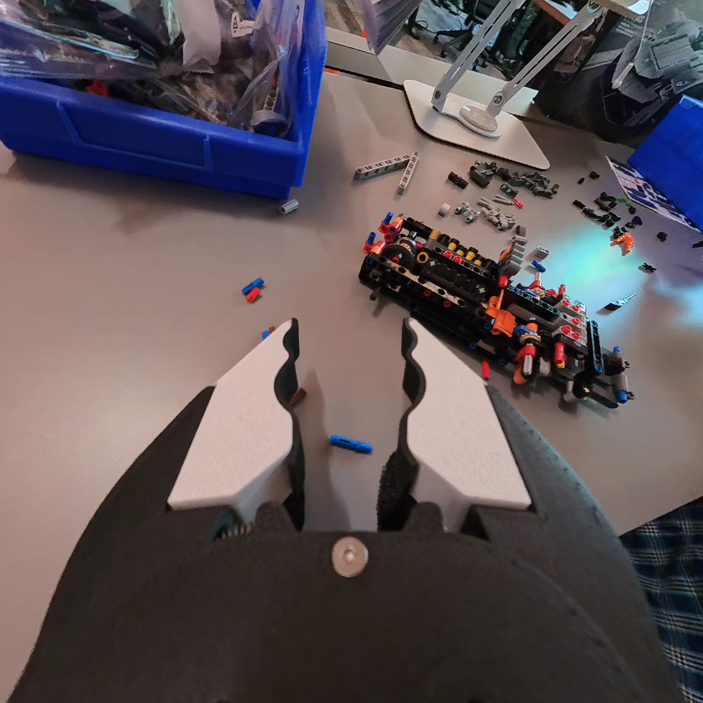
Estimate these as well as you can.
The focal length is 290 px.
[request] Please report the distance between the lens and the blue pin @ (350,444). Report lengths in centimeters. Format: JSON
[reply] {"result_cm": 16.4}
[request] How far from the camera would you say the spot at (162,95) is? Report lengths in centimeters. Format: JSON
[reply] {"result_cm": 21.3}
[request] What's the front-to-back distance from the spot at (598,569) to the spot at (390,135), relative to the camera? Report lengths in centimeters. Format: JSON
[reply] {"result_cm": 31.5}
